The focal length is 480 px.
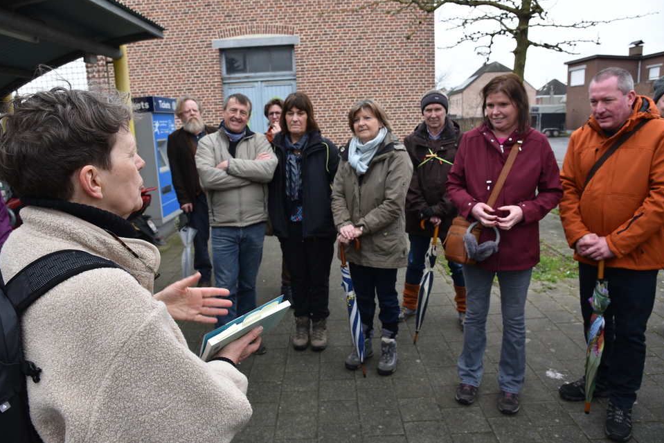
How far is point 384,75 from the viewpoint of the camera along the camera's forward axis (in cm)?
1144

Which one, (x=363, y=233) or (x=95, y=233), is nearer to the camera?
(x=95, y=233)

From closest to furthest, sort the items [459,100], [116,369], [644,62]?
[116,369] → [644,62] → [459,100]

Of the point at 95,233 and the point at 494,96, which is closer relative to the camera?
the point at 95,233

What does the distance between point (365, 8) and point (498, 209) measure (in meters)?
9.43

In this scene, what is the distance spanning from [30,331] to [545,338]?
13.7 feet

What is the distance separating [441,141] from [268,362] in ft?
8.08

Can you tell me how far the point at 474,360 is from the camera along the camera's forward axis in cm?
335

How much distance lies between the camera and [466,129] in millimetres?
37488

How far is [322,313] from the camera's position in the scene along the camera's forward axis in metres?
4.16

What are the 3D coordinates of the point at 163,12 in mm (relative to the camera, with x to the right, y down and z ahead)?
(-4025, -4979, 11341)

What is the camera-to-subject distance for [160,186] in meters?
8.07

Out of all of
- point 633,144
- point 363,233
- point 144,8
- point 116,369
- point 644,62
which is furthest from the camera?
point 644,62

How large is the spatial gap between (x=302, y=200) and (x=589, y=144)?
6.98 feet

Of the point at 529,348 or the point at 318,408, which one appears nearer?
the point at 318,408

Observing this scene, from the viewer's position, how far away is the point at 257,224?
4.07 meters

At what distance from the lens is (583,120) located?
4886cm

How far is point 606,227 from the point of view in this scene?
9.83 ft

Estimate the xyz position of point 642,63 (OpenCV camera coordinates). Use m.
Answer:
(30.98, -15.73, 47.69)

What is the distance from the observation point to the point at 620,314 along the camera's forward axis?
3029mm

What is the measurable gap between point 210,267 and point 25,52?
9.44 feet

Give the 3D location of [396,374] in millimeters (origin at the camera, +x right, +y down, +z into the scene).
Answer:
(500, 1184, 3701)

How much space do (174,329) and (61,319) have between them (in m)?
0.27
